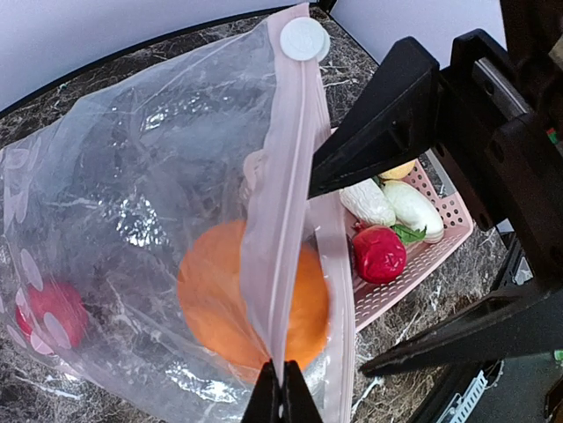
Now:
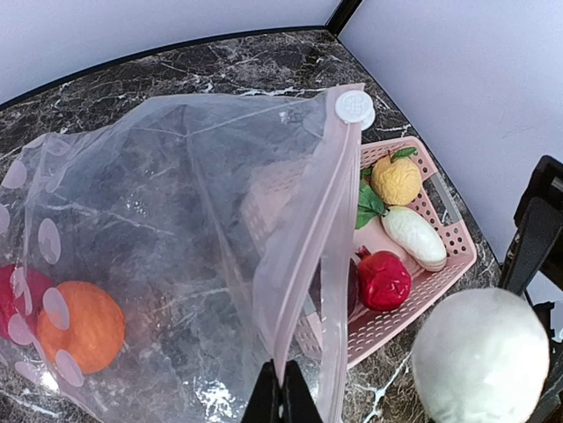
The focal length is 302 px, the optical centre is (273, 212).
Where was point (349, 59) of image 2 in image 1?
[342, 35]
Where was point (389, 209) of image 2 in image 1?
[384, 183]
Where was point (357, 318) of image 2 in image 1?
[356, 291]
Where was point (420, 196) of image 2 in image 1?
[415, 169]
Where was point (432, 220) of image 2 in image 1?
[428, 193]
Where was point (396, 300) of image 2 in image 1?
[390, 272]
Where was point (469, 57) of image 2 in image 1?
[462, 28]
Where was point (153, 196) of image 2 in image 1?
[154, 185]
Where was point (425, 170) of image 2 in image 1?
hidden
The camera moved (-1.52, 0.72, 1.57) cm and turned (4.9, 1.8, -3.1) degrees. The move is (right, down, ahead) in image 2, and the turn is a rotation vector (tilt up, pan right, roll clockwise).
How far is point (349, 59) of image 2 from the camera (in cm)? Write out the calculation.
In image 1: (342, 35)
Lens distortion: too large to triangulate
Depth ~ 58.7 cm
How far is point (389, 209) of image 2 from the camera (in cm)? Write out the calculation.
In image 1: (384, 183)
Lens distortion: small
With the camera's turn undone = (384, 183) rotated by (-4.9, -1.8, 3.1) degrees = (374, 215)
Disparity in x = 374 - 389 = -15 px
Pixels from centre = 374 - 273 = 101 px
Depth = (focal length * move right - pixels from centre * move ahead) / disparity = (302 * (-1.52) - 101 * 1.57) / (-15) = (-459.04 - 158.57) / (-15) = -617.61 / (-15) = 41.2 cm
